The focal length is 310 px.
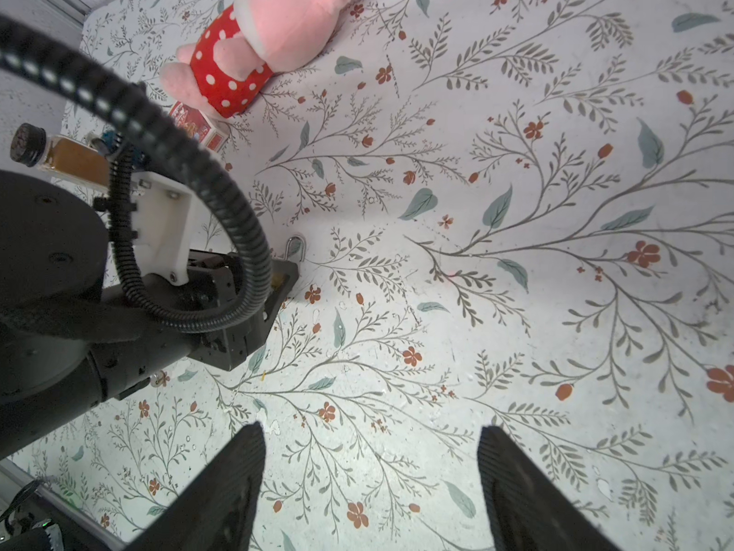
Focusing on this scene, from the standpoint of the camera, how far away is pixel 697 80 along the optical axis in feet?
0.612

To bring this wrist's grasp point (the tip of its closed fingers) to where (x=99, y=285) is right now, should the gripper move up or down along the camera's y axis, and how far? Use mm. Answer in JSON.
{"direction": "up", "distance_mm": 45}

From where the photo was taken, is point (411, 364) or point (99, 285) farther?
point (411, 364)

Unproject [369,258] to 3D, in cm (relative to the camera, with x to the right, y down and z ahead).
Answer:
(0.2, -1.4, 26.7)

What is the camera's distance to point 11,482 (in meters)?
0.456

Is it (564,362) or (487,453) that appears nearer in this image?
(487,453)

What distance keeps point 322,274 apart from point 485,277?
14.2 centimetres

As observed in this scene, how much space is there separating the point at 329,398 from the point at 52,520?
1.363ft

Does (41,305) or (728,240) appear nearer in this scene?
(41,305)

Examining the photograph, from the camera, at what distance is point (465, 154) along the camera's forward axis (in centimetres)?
24.2

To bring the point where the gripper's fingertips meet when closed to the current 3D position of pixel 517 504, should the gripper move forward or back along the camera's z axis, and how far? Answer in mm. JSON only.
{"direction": "back", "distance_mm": 24}

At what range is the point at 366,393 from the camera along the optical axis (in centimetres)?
25.3

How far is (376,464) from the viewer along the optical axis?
9.57 inches

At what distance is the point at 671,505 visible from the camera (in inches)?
6.74

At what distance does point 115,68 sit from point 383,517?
0.686 metres

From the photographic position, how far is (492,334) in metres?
0.219

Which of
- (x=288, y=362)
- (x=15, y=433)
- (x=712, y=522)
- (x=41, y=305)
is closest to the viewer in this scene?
(x=41, y=305)

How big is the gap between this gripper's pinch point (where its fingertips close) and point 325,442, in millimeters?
191

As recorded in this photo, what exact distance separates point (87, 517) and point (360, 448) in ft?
1.264

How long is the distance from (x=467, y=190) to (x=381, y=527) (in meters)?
0.250

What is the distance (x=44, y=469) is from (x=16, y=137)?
0.403 meters

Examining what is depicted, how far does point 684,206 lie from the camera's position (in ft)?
0.599

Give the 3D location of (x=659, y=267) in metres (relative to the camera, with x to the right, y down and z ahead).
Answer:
(0.179, -0.004, 0.184)

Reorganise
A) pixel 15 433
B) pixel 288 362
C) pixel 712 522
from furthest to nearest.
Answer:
1. pixel 288 362
2. pixel 712 522
3. pixel 15 433

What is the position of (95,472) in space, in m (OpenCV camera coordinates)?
(-0.331, 0.224, 0.387)

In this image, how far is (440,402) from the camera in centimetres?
22.9

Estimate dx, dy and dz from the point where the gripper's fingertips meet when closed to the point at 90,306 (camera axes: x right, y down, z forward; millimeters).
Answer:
(-100, -38, 17)
